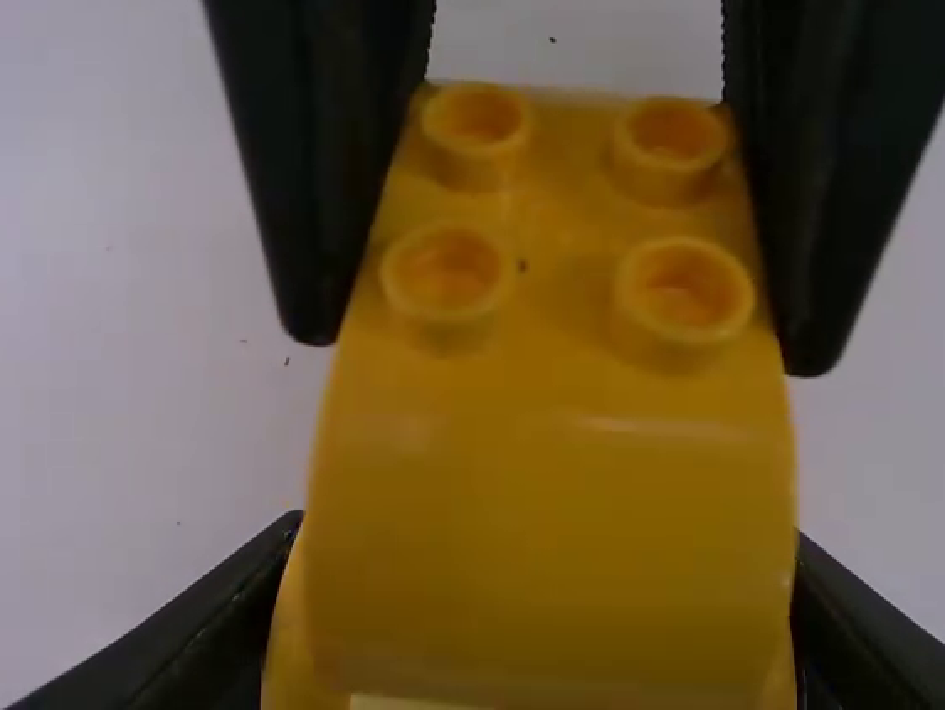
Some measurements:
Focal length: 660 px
Getting the TCP in line with the studs takes 12mm to the right and 52mm up.
